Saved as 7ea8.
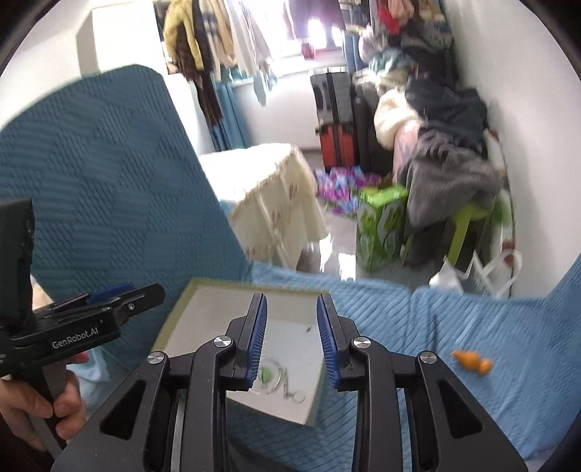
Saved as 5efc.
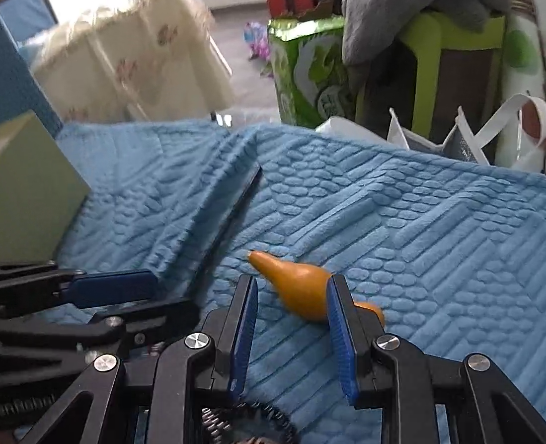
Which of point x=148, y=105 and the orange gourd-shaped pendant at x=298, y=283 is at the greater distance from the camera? Point x=148, y=105.
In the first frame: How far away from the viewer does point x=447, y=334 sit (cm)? About 28.7 cm.
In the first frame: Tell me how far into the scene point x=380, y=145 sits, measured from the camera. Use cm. About 120.0 cm.
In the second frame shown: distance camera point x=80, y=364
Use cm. About 7.4 cm.
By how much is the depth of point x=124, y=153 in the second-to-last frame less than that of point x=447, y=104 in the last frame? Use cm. 23.0 cm.
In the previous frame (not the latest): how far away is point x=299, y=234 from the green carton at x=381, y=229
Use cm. About 31.9 cm.
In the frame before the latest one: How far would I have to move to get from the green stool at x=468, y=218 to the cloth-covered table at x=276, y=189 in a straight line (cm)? About 60.4 cm.
